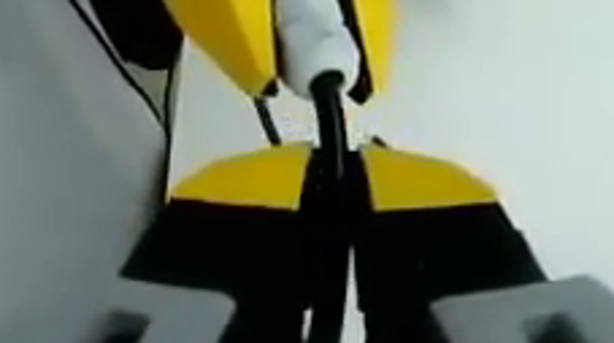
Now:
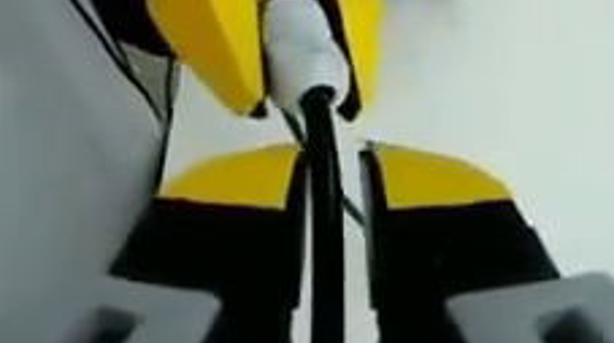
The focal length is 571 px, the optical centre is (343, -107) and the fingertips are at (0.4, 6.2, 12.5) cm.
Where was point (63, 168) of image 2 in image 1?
[66, 174]
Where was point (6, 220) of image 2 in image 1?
[11, 225]
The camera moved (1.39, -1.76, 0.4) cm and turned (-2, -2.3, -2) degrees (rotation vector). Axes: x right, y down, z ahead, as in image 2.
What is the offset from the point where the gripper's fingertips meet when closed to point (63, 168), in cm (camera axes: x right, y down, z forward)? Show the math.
In image 1: (66, 174)
Lens distortion: too large to triangulate
Depth by eye ≈ 29.3 cm
Right of the camera ≈ -17.4 cm
Down from the camera ≈ 17.1 cm
From the fingertips = (right, down, depth) - fingertips = (-17.4, 17.1, 29.3) - (0.4, 6.2, 12.5) = (-17.8, 10.9, 16.8) cm
If I closed now, would that point be between the fingertips? no
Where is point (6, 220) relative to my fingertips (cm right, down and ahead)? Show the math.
In image 1: (11, 225)
Lens distortion: too large to triangulate
Depth by eye ≈ 23.1 cm
Right of the camera ≈ -18.2 cm
Down from the camera ≈ 17.7 cm
From the fingertips = (right, down, depth) - fingertips = (-18.2, 17.7, 23.1) - (0.4, 6.2, 12.5) = (-18.6, 11.5, 10.6) cm
If I closed now, would that point be between the fingertips? no
